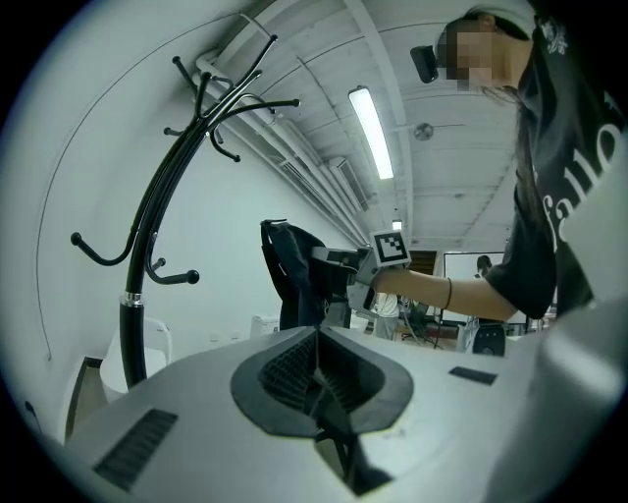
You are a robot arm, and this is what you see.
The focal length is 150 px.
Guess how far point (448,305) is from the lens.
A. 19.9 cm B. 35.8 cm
A
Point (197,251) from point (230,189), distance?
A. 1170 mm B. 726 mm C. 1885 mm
B
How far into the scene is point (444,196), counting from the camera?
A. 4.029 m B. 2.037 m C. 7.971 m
B
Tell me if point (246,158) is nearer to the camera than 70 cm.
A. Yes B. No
B
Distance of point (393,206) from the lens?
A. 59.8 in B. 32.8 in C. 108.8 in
C
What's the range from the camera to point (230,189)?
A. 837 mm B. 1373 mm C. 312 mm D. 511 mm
B
